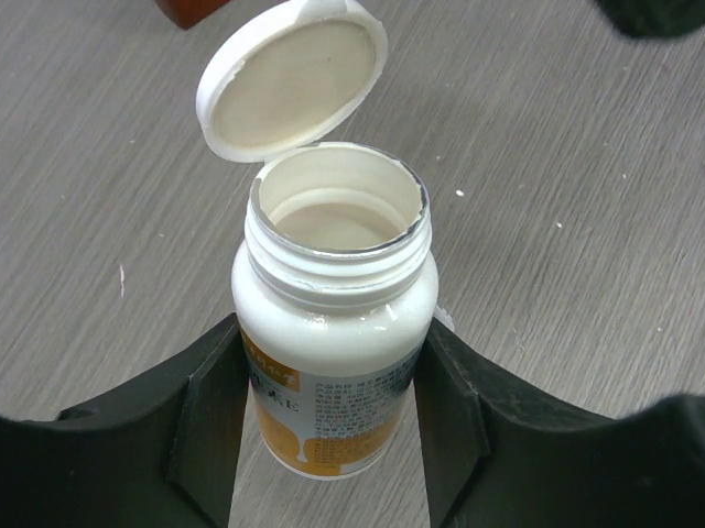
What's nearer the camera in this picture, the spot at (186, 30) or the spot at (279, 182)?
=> The spot at (279, 182) is the nearer one.
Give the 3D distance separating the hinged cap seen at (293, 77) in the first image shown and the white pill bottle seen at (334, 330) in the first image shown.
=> Roughly 5.0 centimetres.
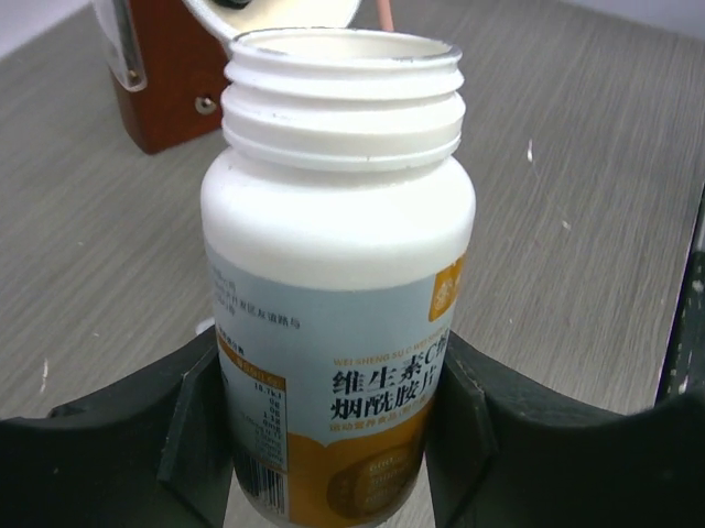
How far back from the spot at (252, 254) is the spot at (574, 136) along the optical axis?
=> 39.5 centimetres behind.
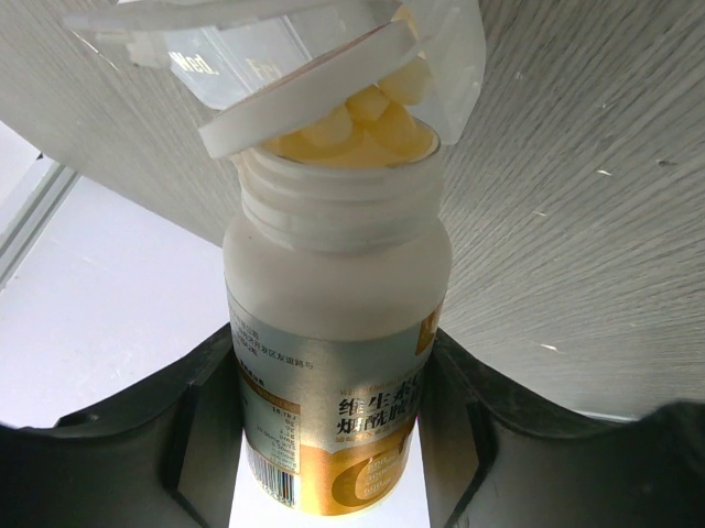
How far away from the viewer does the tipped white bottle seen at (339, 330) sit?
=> 8.9 centimetres, roughly.
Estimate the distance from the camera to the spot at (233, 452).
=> About 11.2 centimetres from the camera.
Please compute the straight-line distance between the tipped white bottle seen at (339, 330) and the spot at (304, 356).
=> My estimate is 1.0 centimetres.
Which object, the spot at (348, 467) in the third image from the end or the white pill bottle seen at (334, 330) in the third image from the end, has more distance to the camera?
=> That would be the spot at (348, 467) in the third image from the end.
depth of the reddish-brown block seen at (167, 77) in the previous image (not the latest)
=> 39.6 centimetres or so.
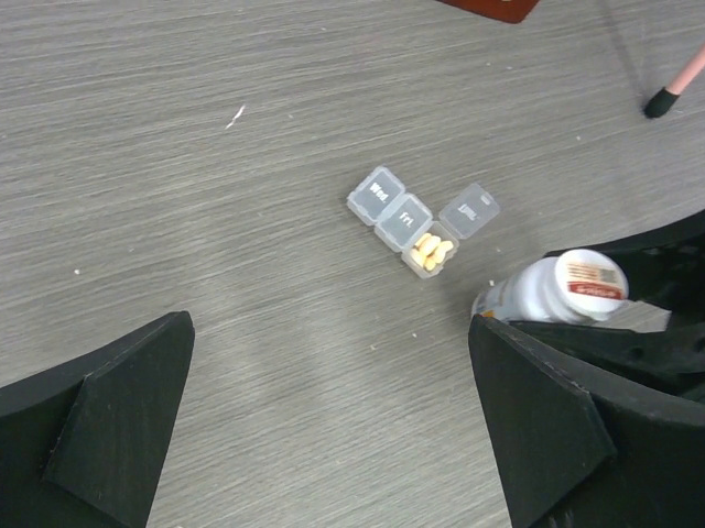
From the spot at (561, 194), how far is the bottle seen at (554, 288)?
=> Around 20.0 centimetres.
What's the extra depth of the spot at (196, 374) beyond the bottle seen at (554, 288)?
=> Around 5.6 centimetres deeper.
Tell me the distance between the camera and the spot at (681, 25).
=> Depth: 51.8 centimetres.
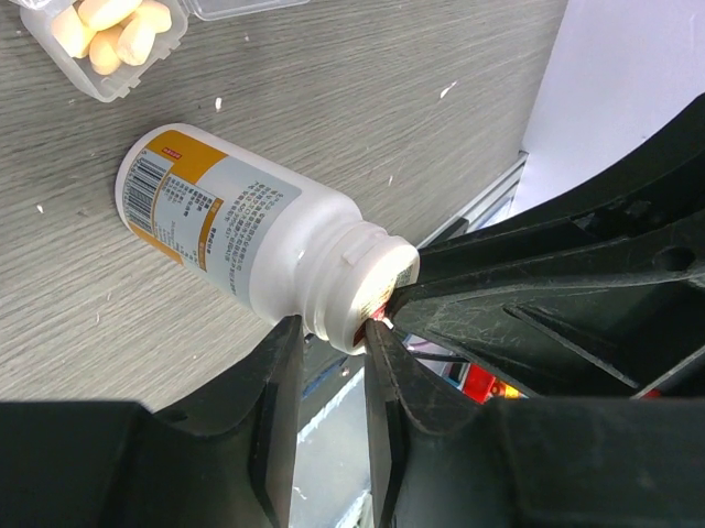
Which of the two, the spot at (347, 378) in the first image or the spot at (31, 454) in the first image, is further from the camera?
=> The spot at (347, 378) in the first image, by depth.
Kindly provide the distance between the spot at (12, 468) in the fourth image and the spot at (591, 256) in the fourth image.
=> Estimated: 27.4 centimetres.
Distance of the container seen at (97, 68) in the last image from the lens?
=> The camera is 13.7 centimetres from the container seen at (97, 68) in the last image.
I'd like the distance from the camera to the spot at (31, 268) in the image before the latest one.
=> 30.1 centimetres from the camera.
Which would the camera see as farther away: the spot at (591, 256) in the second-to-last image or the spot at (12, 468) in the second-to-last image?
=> It's the spot at (591, 256) in the second-to-last image.
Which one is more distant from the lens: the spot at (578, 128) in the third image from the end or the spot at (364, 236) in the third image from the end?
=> The spot at (578, 128) in the third image from the end is more distant.
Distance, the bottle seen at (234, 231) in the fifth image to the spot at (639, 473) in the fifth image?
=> ~12.8 centimetres
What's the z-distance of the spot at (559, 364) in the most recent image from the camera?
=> The camera is 16.5 centimetres from the spot at (559, 364) in the most recent image.
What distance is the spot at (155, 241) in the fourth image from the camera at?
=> Around 32.5 centimetres.
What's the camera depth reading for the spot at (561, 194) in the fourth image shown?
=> That's 42.7 centimetres.
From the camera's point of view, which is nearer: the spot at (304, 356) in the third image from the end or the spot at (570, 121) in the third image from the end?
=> The spot at (304, 356) in the third image from the end is the nearer one.
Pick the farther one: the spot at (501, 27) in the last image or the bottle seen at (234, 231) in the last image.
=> the spot at (501, 27) in the last image
